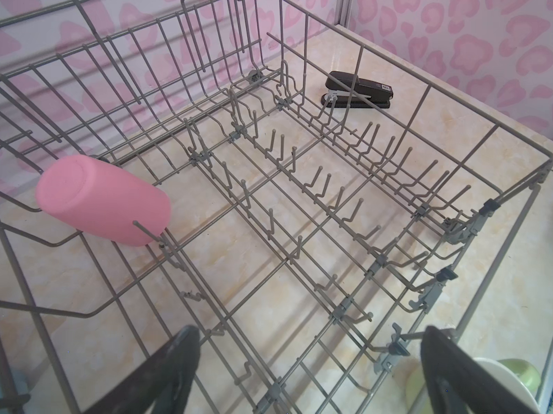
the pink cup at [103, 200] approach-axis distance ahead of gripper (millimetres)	145
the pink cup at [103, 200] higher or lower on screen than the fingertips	higher
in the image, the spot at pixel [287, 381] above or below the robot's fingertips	below
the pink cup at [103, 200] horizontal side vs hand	left
